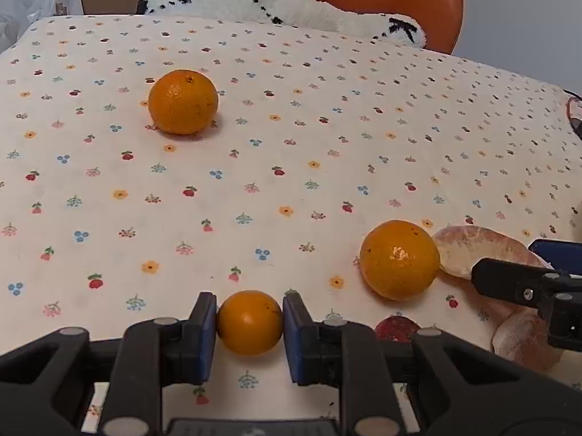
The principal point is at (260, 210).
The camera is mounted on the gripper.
Measured from the camera, what are the coordinates of the peeled pomelo segment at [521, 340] along x right, y down, z forward? Please use cm. -> 12.9, 6.7, 17.0
